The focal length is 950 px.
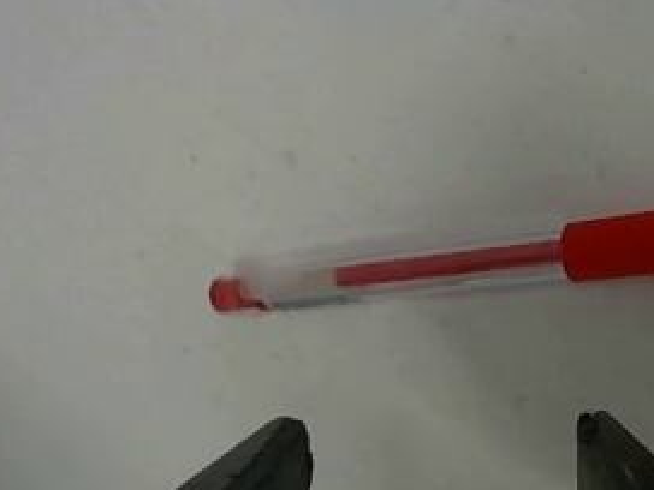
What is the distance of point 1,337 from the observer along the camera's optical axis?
0.269m

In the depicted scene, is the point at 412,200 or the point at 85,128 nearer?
the point at 412,200

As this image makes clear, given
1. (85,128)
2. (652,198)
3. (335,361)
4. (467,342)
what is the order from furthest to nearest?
(85,128)
(335,361)
(467,342)
(652,198)

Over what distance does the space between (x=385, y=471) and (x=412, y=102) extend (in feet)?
0.244

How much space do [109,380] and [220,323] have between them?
0.042m

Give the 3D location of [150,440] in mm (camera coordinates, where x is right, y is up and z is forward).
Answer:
(-42, -48, 236)

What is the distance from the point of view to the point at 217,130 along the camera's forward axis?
0.213 metres

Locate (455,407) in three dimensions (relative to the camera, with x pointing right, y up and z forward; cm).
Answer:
(2.5, -3.1, 18.1)

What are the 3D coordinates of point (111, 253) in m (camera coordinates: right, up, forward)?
(-0.050, -0.002, 0.238)

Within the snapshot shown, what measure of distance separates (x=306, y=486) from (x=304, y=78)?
88mm

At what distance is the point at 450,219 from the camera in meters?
0.178

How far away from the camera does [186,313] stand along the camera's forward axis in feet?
0.735

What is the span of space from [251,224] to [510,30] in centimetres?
7.2

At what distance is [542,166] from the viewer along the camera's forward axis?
166mm

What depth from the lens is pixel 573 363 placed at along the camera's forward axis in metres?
0.165

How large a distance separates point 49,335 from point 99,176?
46 mm

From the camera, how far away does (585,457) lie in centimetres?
13.0

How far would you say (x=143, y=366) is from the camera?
0.235 m

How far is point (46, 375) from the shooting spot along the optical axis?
258 millimetres

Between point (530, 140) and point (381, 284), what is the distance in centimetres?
4.3

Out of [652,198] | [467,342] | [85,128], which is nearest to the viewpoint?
[652,198]

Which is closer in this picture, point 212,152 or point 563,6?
point 563,6

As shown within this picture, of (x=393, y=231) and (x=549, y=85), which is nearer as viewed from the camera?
(x=549, y=85)
